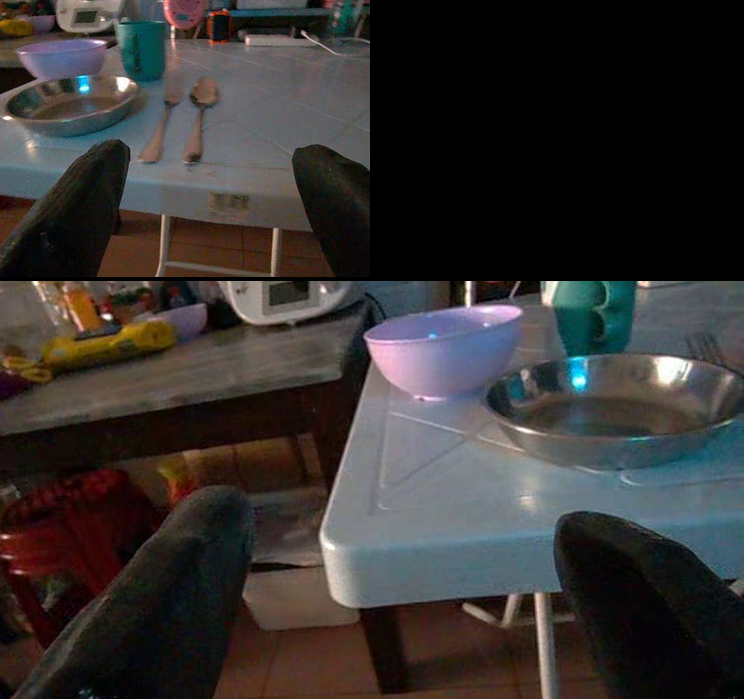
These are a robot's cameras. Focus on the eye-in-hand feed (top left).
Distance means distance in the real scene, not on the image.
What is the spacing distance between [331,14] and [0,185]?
836 mm

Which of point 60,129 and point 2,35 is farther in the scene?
point 2,35

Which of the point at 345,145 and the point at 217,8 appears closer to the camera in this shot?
the point at 345,145

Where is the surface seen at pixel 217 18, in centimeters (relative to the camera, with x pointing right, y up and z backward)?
(9.6, 35.0, -72.7)

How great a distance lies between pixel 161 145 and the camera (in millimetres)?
248

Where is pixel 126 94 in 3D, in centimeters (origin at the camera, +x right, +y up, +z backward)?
(-8.0, 6.0, -34.2)

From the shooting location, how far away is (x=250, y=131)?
10.64 inches

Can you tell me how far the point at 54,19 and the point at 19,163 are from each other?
111.0 centimetres

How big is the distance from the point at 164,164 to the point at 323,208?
0.15 meters

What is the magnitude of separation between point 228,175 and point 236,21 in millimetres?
733

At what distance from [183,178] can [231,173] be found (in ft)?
0.13

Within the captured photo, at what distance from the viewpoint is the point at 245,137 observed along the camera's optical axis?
0.26m

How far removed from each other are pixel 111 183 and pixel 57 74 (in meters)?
0.37

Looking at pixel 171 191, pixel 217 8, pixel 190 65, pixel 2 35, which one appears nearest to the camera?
pixel 171 191

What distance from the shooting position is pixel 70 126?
25.3cm

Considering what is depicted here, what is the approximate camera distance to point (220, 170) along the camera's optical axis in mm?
211

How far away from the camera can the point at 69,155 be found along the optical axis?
24.1 centimetres

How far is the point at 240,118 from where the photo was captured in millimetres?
299

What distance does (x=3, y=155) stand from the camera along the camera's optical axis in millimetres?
244

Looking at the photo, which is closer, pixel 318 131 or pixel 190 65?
pixel 318 131

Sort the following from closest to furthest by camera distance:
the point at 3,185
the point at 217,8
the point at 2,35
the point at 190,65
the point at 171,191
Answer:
1. the point at 171,191
2. the point at 3,185
3. the point at 190,65
4. the point at 217,8
5. the point at 2,35

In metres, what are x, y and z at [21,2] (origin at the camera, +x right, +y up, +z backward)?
(-0.732, 0.610, -1.116)

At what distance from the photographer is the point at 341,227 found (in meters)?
0.07
